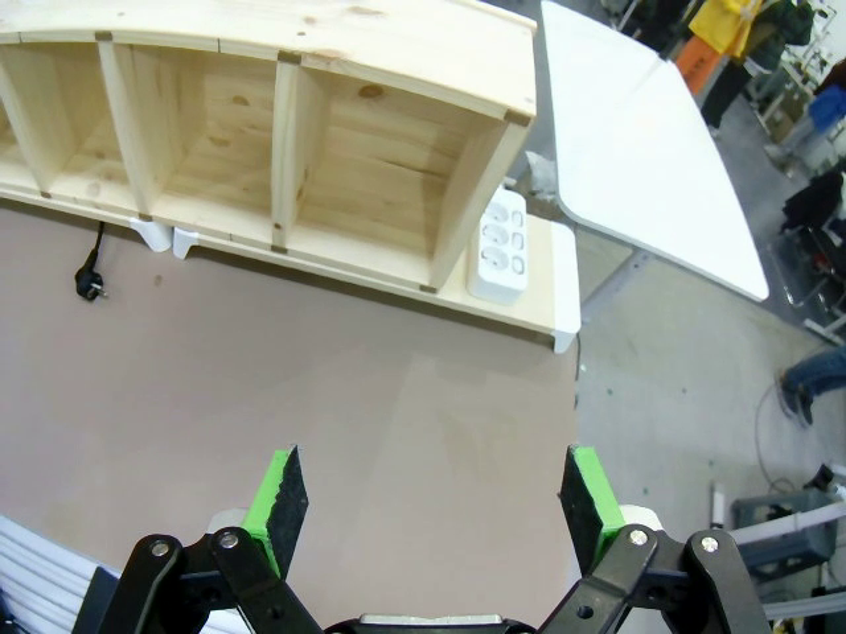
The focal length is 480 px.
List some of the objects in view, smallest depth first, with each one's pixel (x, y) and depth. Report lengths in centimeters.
- black power plug: [89, 284], 50.8 cm
- white power strip: [499, 258], 60.6 cm
- wooden cubby shelf: [373, 140], 61.8 cm
- white table: [639, 163], 102.2 cm

